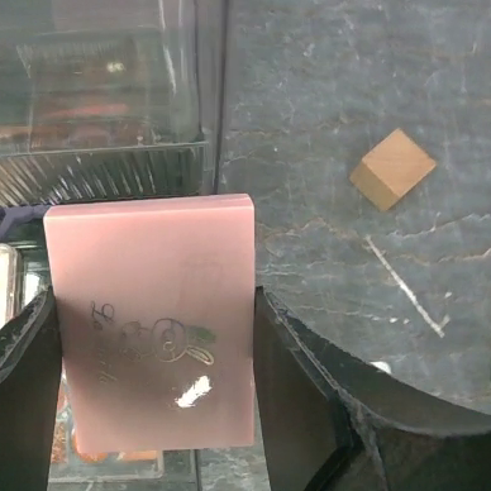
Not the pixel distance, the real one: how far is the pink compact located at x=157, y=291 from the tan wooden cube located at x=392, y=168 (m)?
0.210 m

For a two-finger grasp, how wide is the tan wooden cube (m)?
0.039 m

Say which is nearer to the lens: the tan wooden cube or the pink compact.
the pink compact

